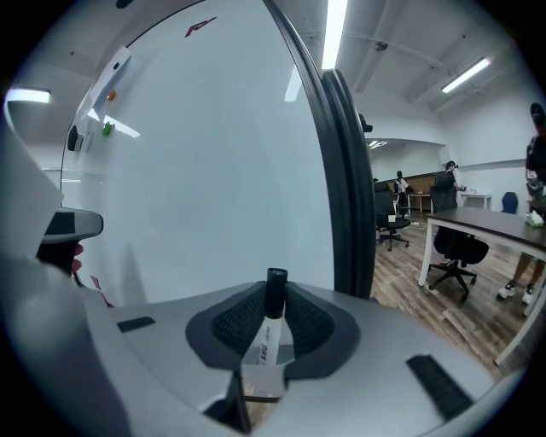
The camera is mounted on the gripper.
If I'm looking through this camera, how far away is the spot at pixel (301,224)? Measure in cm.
Around 12.9cm.
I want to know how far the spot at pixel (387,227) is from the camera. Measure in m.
2.039m, roughly.
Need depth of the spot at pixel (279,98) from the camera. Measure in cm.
9.8cm, roughly.
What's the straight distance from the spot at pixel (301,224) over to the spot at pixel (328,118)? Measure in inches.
They're about 4.3in apart.
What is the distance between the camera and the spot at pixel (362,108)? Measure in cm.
It's roughly 225.4cm from the lens.
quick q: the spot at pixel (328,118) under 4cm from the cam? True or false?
False.
